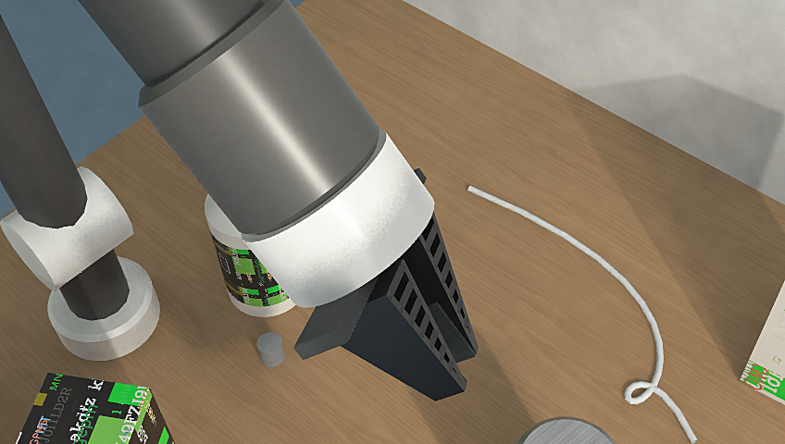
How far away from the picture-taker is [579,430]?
23.68 inches

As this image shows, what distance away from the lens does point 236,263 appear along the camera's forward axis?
754mm

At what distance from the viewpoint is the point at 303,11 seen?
41.02 inches

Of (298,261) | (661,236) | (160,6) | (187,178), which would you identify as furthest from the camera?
(187,178)

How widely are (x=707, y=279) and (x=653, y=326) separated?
0.069 m

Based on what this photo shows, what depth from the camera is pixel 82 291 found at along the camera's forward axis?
74.1 centimetres

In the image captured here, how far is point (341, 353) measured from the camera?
2.570 feet

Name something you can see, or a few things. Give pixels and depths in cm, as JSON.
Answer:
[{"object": "cylinder", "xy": [270, 349], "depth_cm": 76.5}]

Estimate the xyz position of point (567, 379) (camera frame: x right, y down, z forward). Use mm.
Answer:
(132, 119, 761)

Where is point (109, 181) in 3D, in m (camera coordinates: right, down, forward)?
(-0.253, -0.036, 0.905)

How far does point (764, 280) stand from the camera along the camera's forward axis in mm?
810

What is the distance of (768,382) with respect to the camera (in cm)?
73.3

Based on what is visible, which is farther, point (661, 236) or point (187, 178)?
point (187, 178)

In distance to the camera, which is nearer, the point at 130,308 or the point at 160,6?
the point at 160,6

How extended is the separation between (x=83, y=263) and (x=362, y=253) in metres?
0.433

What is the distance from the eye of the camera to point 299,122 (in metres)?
0.313

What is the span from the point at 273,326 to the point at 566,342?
23.0cm

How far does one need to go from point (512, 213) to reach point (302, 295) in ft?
1.780
